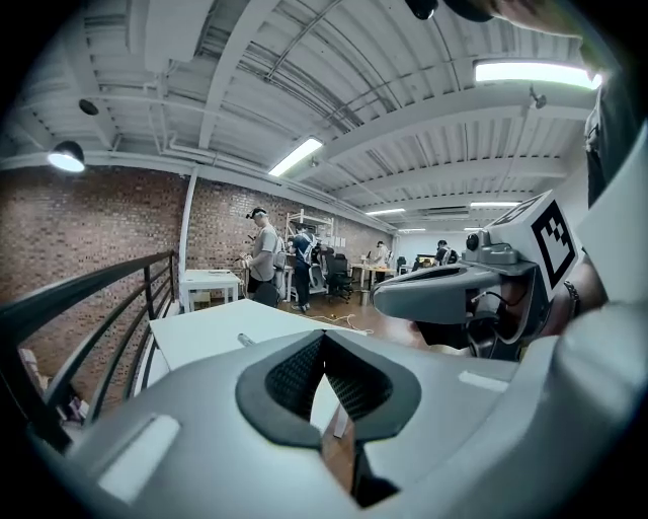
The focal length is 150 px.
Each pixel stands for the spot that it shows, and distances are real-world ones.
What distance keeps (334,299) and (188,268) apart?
3.03 m

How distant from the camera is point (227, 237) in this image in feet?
8.65

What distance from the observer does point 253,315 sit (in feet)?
2.41

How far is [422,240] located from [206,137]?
20.947 ft

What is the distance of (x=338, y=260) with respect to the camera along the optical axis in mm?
4213

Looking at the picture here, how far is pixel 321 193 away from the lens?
3.52m

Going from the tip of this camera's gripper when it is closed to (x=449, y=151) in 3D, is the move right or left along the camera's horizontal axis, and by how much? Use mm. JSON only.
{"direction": "right", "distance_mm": 2099}

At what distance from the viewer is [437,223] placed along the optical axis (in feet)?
14.80

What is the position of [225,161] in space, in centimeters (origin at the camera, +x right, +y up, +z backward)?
(-165.3, 162.3, -207.5)

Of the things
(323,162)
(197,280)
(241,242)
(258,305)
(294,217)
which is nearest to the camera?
(258,305)

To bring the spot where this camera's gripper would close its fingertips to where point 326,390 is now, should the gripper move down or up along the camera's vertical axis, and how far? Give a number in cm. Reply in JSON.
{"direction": "down", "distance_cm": 30.8}

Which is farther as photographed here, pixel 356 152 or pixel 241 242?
pixel 241 242

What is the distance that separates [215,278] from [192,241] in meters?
1.47

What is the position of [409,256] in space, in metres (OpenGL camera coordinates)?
(3.288, 0.036, -5.417)

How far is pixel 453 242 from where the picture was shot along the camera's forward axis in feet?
14.22

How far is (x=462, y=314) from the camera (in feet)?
0.25

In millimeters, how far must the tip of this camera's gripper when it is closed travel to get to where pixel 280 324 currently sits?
664

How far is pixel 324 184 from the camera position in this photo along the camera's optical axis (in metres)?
3.93

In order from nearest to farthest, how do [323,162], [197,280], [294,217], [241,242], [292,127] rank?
[197,280]
[292,127]
[323,162]
[241,242]
[294,217]

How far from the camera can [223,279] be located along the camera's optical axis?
1.43 meters

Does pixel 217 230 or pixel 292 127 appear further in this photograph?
pixel 217 230

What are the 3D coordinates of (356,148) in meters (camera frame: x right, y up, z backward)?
(0.479, 1.573, -1.906)

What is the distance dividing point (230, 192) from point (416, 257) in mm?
5854

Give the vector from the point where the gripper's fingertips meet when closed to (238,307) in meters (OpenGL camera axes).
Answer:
(-0.498, -0.234, -0.687)

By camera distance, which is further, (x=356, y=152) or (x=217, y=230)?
(x=217, y=230)

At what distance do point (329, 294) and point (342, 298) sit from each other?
1.222 feet

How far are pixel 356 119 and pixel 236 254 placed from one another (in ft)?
10.00
